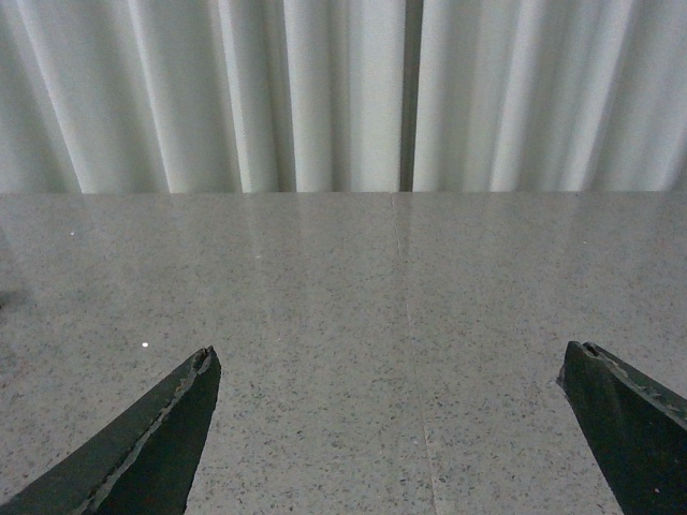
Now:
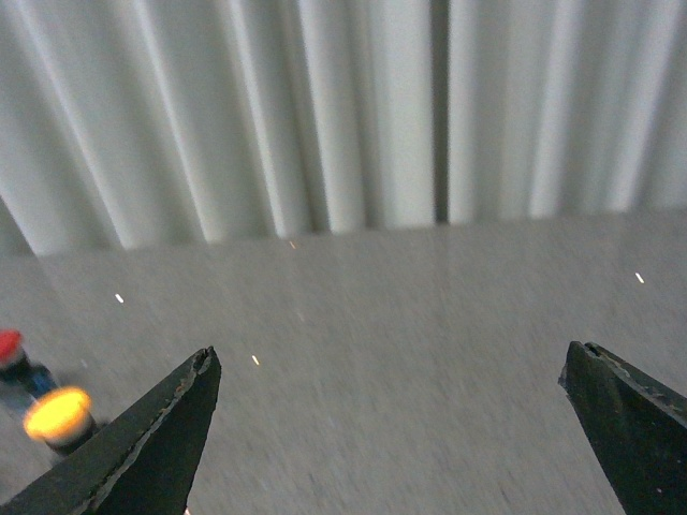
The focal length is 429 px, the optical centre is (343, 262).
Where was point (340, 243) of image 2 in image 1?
[304, 199]
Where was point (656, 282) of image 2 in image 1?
[601, 248]
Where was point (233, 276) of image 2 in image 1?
[193, 221]
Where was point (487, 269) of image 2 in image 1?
[445, 229]
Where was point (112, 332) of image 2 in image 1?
[60, 260]
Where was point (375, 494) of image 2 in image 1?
[315, 401]
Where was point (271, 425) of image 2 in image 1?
[216, 342]
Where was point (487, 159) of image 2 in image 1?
[453, 133]
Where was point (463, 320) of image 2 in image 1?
[417, 266]
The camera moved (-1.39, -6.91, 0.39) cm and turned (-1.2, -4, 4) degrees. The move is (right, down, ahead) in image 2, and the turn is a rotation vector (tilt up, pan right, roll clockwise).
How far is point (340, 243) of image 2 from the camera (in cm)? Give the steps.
Same point in image 1: (304, 199)
Lens distortion: small
Without the rotation = (304, 199) rotated by (1.2, 4, -4) degrees = (329, 192)
Parallax in y = 192 - 243 = -51 px
Pixels from centre = 192 - 262 = -70 px
Depth = (focal length * move down - pixels from centre * move ahead) / parallax = (429 * (-6.91) - (-70) * 0.39) / (-51) = (-2964.39 - (-27.3)) / (-51) = -2937.09 / (-51) = 57.6 cm
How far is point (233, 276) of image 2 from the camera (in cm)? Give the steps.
Same point in image 1: (193, 221)
Lens distortion: small
Without the rotation = (193, 221) rotated by (1.2, 4, -4) degrees = (223, 222)
Parallax in y = 222 - 276 = -54 px
Pixels from centre = 222 - 262 = -40 px
Depth = (focal length * move down - pixels from centre * move ahead) / parallax = (429 * (-6.91) - (-40) * 0.39) / (-54) = (-2964.39 - (-15.6)) / (-54) = -2948.79 / (-54) = 54.6 cm
